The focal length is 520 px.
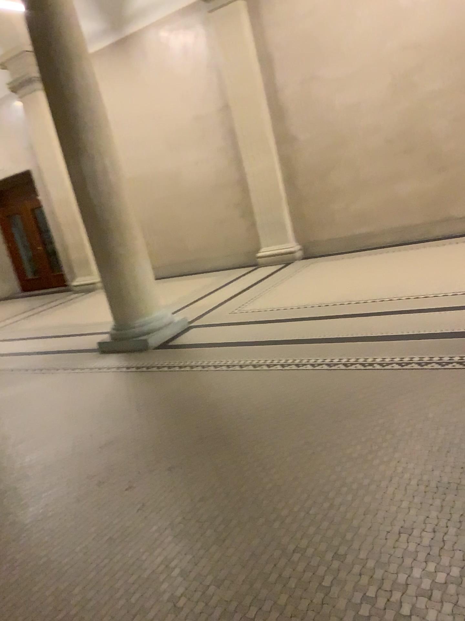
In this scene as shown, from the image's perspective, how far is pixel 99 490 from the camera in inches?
107

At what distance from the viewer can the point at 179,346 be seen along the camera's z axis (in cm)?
493

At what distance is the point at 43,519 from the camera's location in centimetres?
258

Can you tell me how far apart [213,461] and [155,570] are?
0.78 m

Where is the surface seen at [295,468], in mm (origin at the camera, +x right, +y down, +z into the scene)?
(312, 800, 2514)

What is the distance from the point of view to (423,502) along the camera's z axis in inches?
81.1

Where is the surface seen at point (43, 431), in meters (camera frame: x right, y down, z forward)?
(-1.35, 0.92, 3.71)

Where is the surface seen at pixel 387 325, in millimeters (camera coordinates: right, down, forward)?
(1268, 173, 4191)

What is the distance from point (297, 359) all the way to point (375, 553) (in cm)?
216

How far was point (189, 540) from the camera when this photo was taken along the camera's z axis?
2.16m

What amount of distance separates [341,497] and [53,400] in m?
2.89

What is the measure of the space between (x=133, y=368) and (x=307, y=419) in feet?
6.98

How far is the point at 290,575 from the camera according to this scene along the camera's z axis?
1.85 m

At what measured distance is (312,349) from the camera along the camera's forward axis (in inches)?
161

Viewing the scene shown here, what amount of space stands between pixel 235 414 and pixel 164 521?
1.02 meters

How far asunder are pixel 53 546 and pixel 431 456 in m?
1.77

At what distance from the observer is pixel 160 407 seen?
364 cm

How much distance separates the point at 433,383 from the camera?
119 inches
